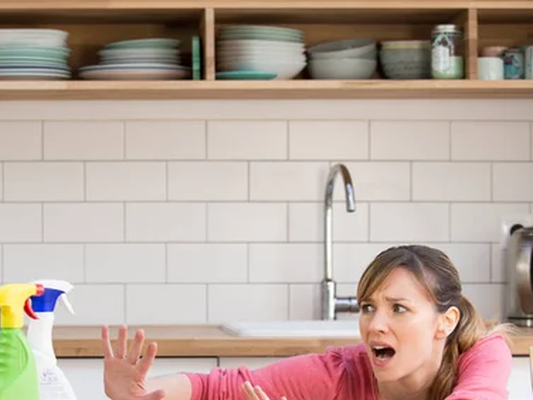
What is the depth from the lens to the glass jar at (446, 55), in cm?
439.2
